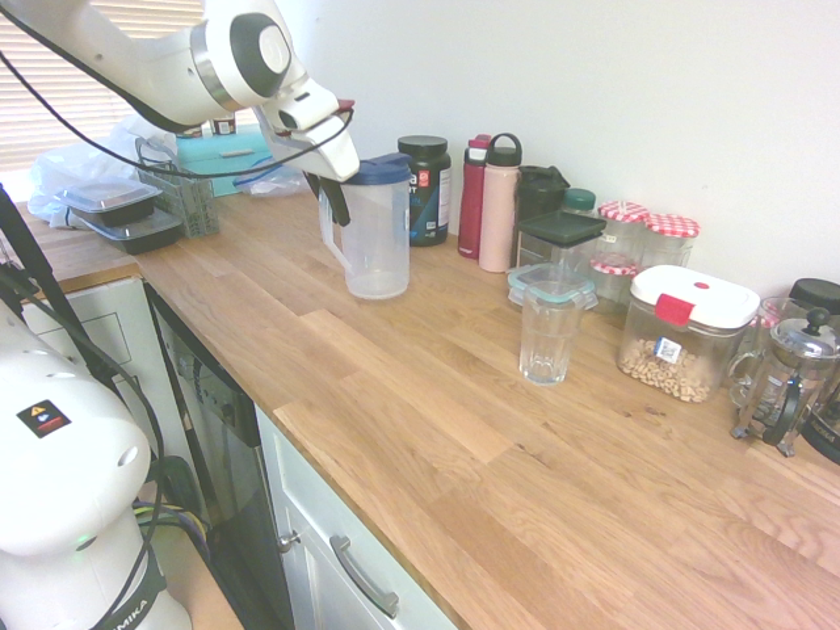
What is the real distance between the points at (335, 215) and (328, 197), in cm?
3.5
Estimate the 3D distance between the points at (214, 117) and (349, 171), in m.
0.17
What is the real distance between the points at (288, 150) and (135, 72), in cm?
22.8
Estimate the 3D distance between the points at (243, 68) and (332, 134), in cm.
13.7
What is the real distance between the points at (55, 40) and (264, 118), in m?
0.25
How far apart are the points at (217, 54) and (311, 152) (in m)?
0.18
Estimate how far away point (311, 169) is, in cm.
72.1
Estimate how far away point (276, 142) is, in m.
0.76
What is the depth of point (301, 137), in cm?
65.6
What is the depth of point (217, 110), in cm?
58.0
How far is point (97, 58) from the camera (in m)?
0.49
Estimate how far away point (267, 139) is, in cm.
77.7
